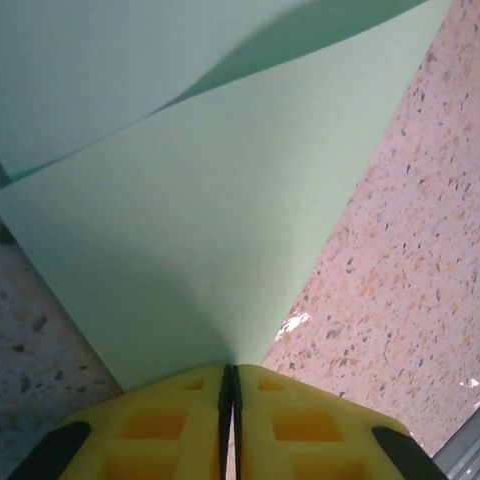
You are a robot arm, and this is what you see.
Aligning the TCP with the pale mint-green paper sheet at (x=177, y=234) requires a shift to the left.
